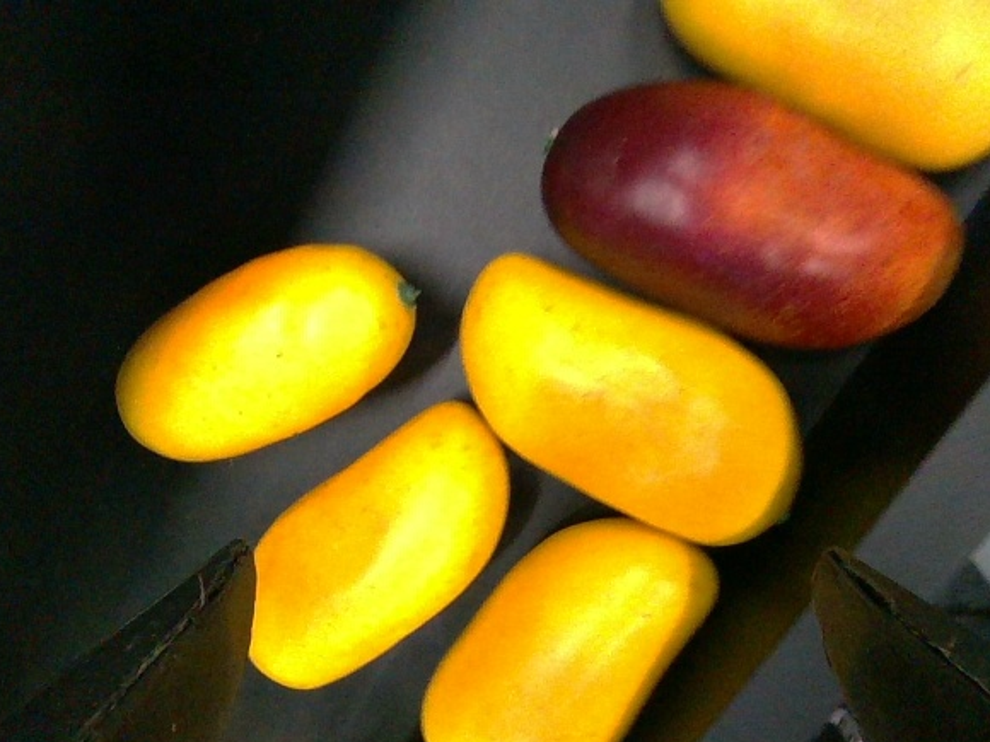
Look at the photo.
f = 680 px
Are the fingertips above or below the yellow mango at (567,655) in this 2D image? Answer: In the 2D image, the fingertips are above the yellow mango at (567,655).
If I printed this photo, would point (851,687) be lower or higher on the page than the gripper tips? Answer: Point (851,687) is lower in the photo.
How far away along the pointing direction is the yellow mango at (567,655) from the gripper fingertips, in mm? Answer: It's 75 millimeters.
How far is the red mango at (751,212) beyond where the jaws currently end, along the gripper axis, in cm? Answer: Still 10.2 centimeters.
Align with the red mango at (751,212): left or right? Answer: Pretty sure it's right.
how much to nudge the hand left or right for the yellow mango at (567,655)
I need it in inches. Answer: 0.8 inches right, approximately.
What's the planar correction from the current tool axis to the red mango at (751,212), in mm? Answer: You'd move 62 millimeters right and 28 millimeters up.
